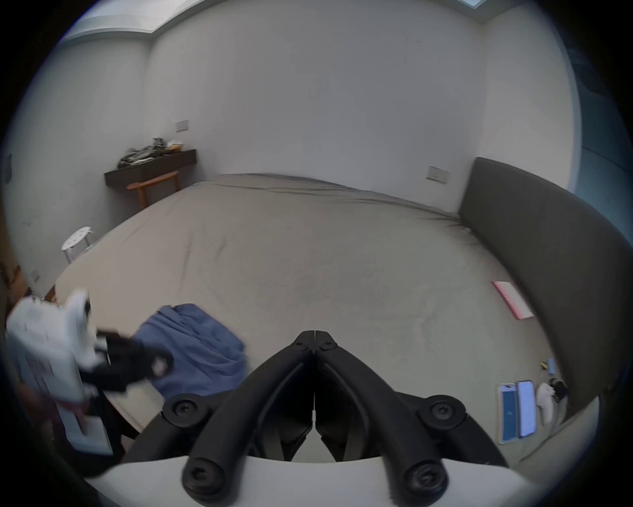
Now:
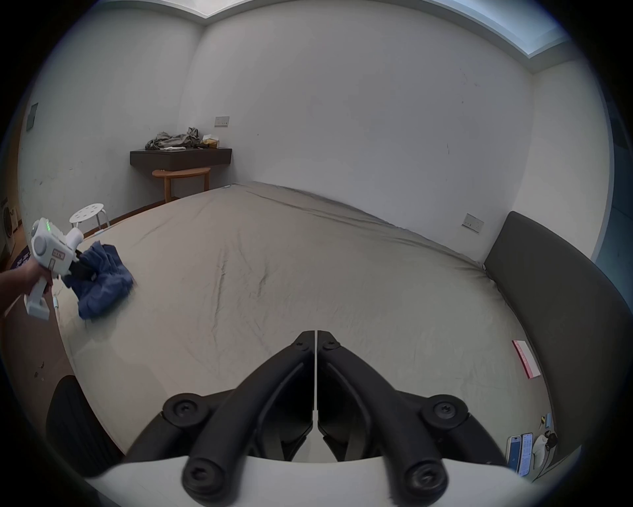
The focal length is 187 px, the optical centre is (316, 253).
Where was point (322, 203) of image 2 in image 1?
[284, 181]
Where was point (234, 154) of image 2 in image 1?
[198, 154]
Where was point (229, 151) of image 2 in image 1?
[194, 151]
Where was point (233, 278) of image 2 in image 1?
[196, 253]
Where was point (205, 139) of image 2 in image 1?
[169, 145]
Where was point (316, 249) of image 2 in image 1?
[271, 219]
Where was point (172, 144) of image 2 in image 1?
[141, 157]
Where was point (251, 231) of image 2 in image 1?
[214, 215]
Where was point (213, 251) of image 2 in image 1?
[182, 237]
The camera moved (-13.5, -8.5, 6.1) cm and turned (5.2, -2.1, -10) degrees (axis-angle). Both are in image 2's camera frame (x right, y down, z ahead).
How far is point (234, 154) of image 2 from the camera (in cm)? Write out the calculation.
Match in image 1: (198, 154)
Lens distortion: too large to triangulate
Depth by eye ≈ 137.4 cm
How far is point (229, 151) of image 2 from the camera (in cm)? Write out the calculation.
Match in image 1: (194, 151)
Lens distortion: too large to triangulate
Depth by eye ≈ 134.3 cm
